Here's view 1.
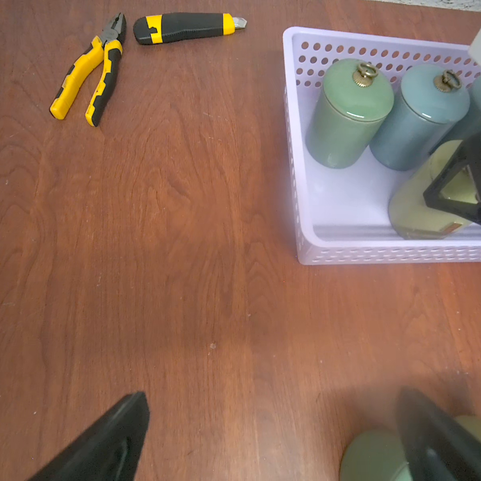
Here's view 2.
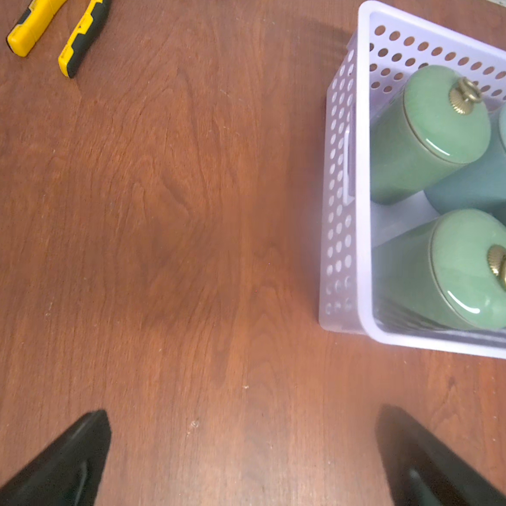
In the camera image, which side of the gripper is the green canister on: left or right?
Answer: right
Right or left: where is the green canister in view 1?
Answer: right
